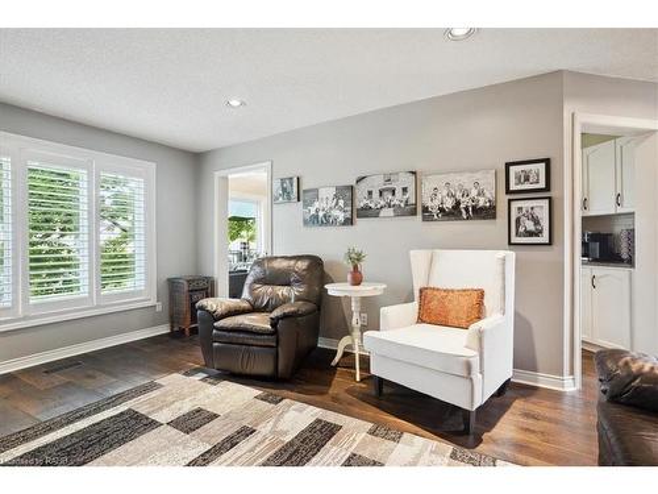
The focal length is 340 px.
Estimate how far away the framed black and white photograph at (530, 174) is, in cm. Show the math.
Edges: (504, 176), (550, 176)
Actual span ≈ 35.2 cm
Apparent span = 550 − 504 = 46 px
Distance = focal length × actual span ÷ apparent span = 340 × 35.2 ÷ 46 = 260.2 cm
